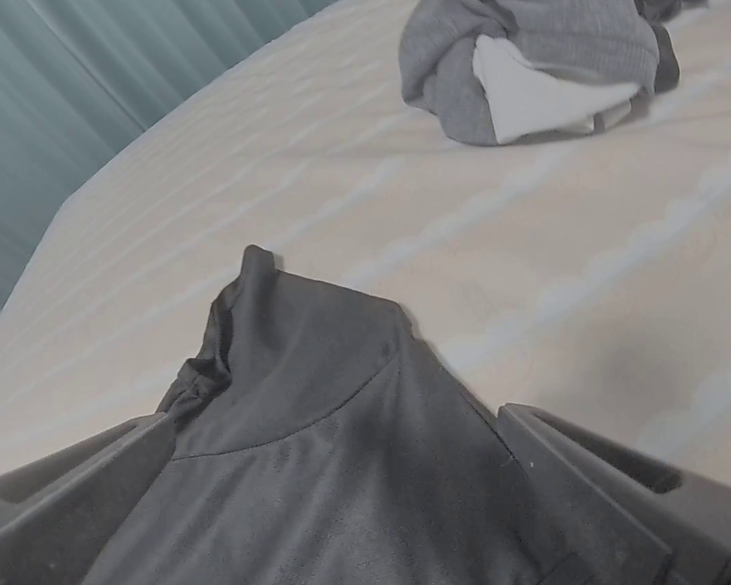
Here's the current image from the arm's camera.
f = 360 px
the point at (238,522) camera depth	160mm
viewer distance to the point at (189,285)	299mm
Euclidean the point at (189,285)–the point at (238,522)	208mm
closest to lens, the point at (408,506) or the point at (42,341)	The point at (408,506)
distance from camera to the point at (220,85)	780mm
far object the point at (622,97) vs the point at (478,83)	The point at (478,83)
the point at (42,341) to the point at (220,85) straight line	734mm
